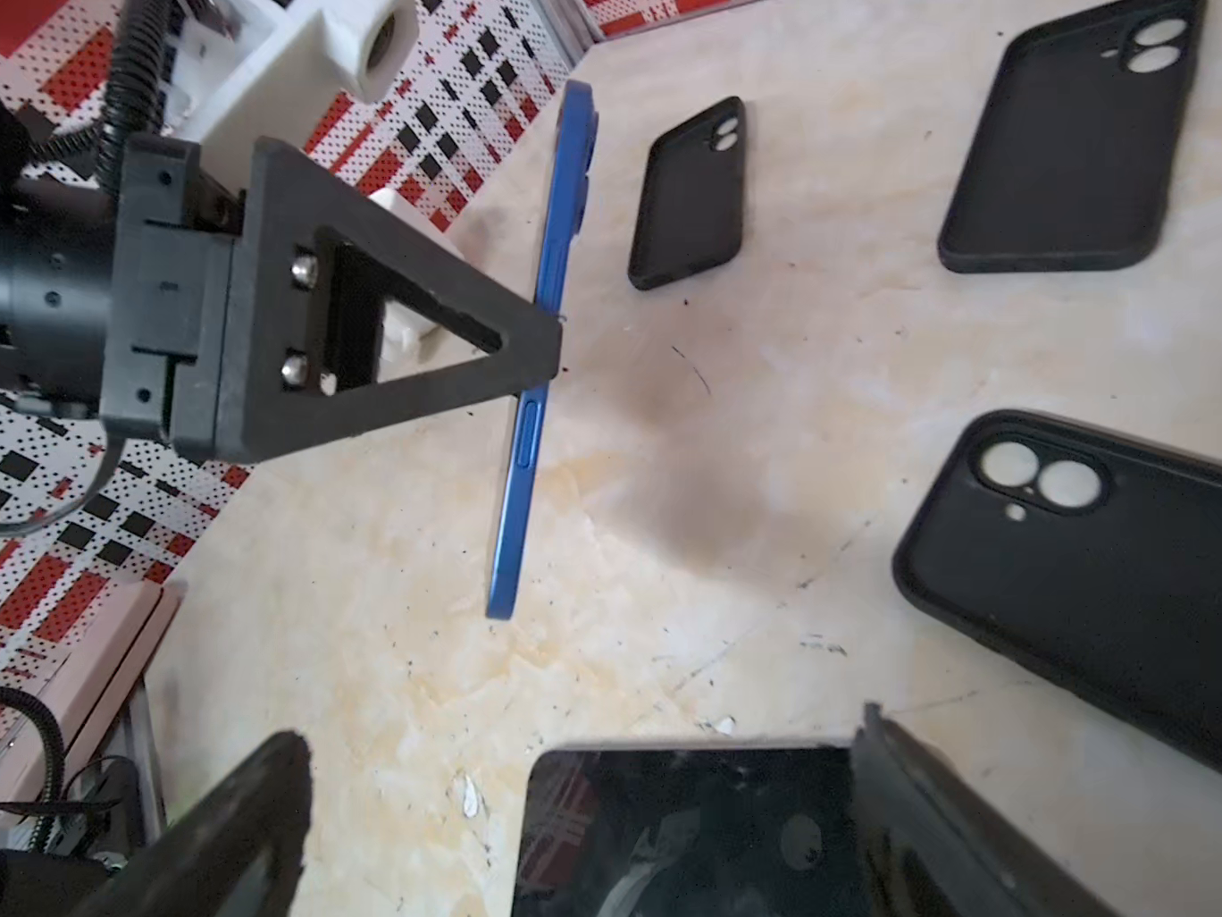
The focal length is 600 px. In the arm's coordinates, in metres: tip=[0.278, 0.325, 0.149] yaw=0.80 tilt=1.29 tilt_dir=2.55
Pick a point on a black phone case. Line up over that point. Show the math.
Black phone case: at (1067, 167)
Going straight down, the gripper lands at: (811, 897)
Offset right in the picture ≈ 0.177 m
Offset up in the picture ≈ 0.227 m
Picture right, in the arm's axes = (cos(yaw), sin(yaw)) = (cos(0.80), sin(0.80)) = (0.697, 0.717)
Picture up, in the arm's axes = (-sin(yaw), cos(yaw)) = (-0.717, 0.697)
Move = offset right × picture right + offset up × picture up = 0.177 × (0.697, 0.717) + 0.227 × (-0.717, 0.697) = (-0.039, 0.285) m
Target = tip + move = (0.278, 0.325) + (-0.039, 0.285) = (0.239, 0.610) m
Length of the move = √((-0.039)² + 0.285²) = 0.288 m
Already lined up (within 0.02 m)? 0.288 ≥ 0.02, so no
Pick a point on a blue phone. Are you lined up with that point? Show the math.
Blue phone: at (567, 193)
Going straight down, the gripper lands at: (811, 897)
Offset right in the picture ≈ 0.012 m, ignoring height (the point only appears left of the landing spot because of the viewpoint)
Offset up in the picture ≈ 0.128 m
Picture right, in the arm's axes = (cos(yaw), sin(yaw)) = (cos(0.80), sin(0.80)) = (0.697, 0.717)
Picture up, in the arm's axes = (-sin(yaw), cos(yaw)) = (-0.717, 0.697)
Move = offset right × picture right + offset up × picture up = 0.012 × (0.697, 0.717) + 0.128 × (-0.717, 0.697) = (-0.083, 0.098) m
Target = tip + move = (0.278, 0.325) + (-0.083, 0.098) = (0.195, 0.423) m
Length of the move = √((-0.083)² + 0.098²) = 0.128 m
Lined up (within 0.02 m)? 0.128 ≥ 0.02, so no
